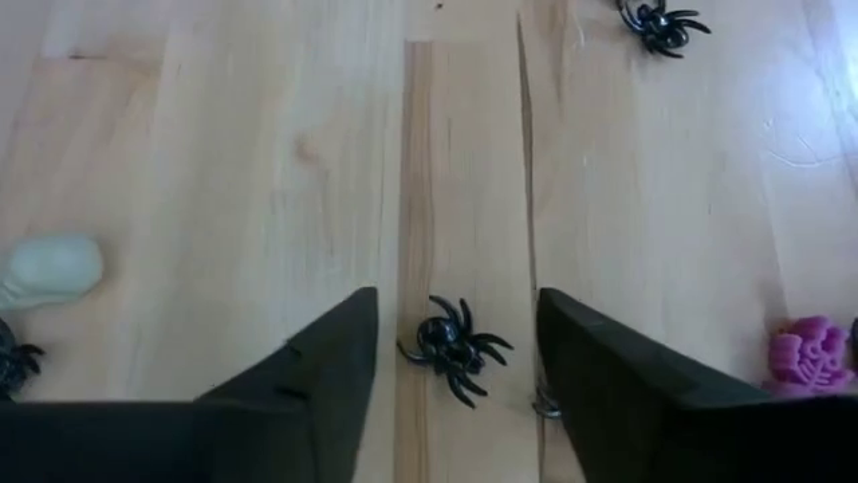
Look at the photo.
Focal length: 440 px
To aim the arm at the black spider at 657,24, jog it 79 mm to the right and 74 mm up.
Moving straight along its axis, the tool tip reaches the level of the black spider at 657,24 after 90 mm.
